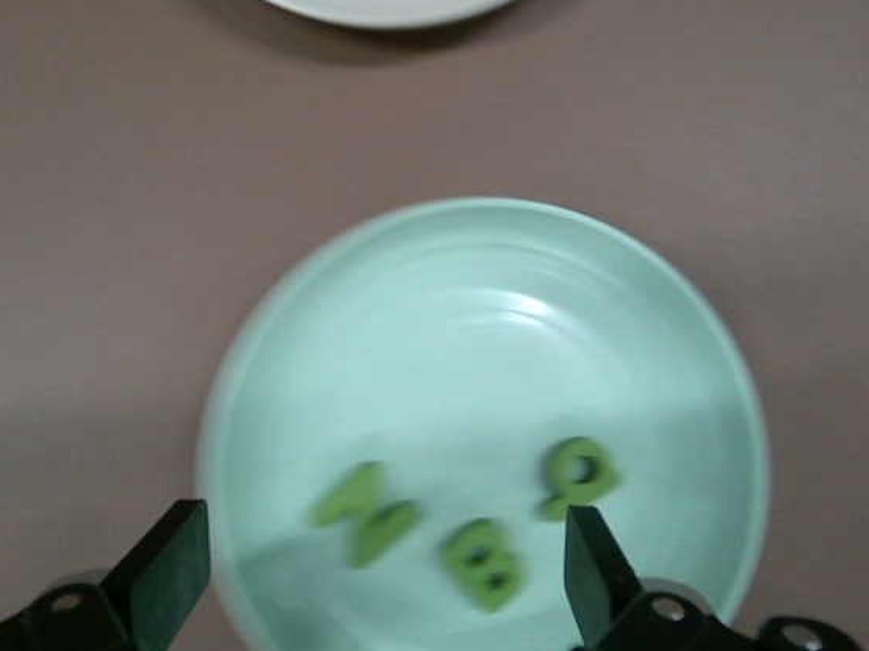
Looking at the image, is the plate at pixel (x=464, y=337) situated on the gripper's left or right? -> right
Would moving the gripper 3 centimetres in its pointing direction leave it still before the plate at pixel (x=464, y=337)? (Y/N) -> Y
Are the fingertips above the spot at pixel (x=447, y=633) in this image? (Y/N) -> Y
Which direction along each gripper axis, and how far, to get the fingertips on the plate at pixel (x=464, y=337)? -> 2.5 centimetres to the right; 4.4 centimetres up; 6.8 centimetres forward
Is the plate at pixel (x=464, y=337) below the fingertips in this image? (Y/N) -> N
